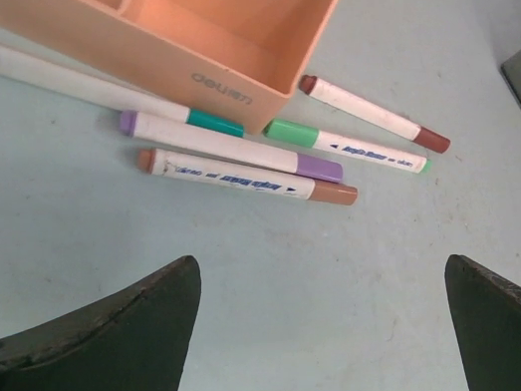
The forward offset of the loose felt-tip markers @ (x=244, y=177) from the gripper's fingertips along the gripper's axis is 7.6 centimetres.
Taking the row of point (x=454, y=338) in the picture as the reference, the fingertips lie above it.
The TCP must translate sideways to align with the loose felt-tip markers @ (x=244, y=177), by 4.0 centimetres left.
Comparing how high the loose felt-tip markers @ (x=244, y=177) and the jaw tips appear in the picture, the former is higher.
